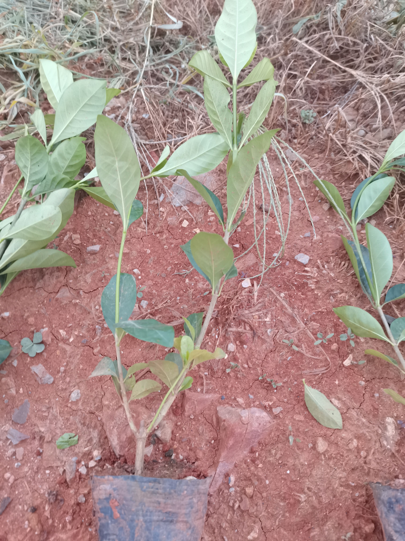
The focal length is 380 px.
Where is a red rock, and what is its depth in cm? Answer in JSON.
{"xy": [237, 437], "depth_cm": 40.6}
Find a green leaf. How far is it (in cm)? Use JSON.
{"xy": [116, 165], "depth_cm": 34.0}
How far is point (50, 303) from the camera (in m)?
0.488
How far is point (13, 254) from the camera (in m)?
0.436
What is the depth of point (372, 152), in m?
0.547
